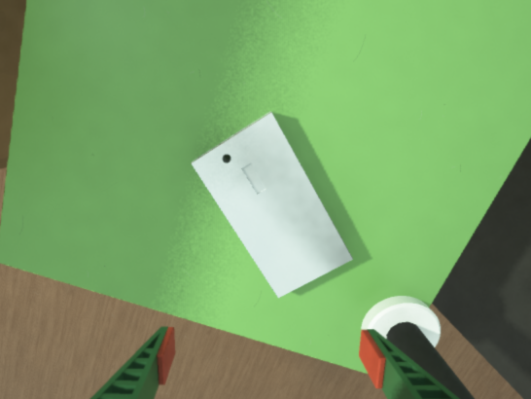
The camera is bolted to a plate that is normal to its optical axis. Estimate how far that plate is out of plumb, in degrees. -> 76°.
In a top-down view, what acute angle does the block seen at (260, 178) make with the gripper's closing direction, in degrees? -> 58°.
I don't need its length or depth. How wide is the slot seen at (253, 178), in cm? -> 1.1 cm.
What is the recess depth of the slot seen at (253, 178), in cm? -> 0.3 cm.
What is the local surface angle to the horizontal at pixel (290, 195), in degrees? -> 0°.
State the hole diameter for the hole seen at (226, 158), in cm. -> 0.9 cm.
